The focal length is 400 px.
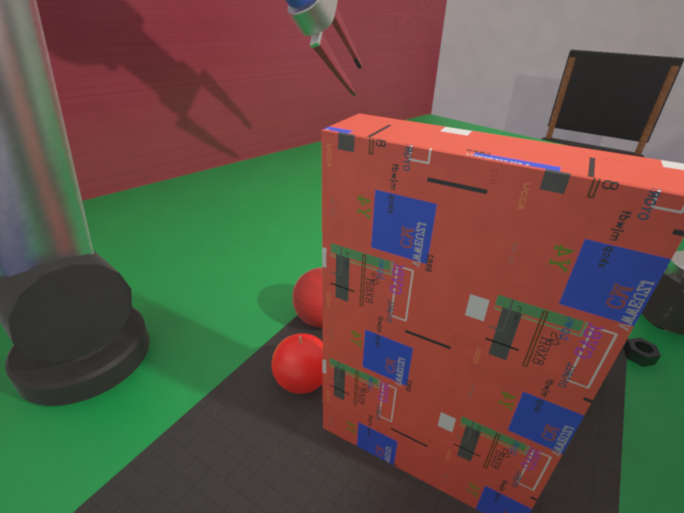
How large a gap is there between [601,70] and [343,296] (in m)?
2.018

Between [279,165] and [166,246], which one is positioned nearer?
[166,246]

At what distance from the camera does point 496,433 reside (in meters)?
0.299

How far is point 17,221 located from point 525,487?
18.93 inches

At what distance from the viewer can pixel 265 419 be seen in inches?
16.71

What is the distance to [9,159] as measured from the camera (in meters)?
0.331

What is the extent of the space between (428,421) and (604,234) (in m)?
0.206

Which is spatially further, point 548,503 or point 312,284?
point 312,284

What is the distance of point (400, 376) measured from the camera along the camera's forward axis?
1.054ft

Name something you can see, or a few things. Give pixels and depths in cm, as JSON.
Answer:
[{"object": "nut", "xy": [641, 351], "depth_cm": 49.7}]

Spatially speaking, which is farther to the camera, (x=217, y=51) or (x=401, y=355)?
(x=217, y=51)

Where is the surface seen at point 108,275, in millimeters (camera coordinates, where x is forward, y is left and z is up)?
(411, 240, -19)

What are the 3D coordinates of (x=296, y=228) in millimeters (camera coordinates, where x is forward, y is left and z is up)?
(783, 90, 56)

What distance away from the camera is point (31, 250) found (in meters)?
0.369

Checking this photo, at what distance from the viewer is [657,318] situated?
0.553 metres

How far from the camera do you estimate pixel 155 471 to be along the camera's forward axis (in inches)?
14.80

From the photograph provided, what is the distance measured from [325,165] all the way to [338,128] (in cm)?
2.5

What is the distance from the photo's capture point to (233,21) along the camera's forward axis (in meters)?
0.931
